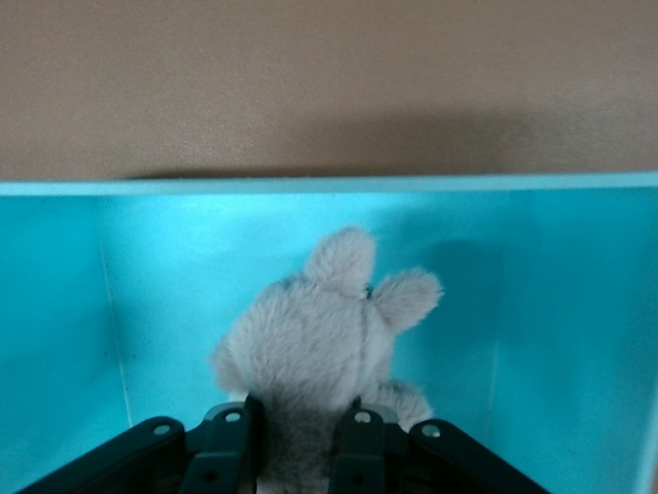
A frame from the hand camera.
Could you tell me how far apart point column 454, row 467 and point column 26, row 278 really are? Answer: 178 mm
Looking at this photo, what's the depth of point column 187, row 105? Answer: 193 mm
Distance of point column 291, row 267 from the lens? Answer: 215 mm
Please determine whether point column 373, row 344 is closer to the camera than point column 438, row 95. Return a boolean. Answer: True
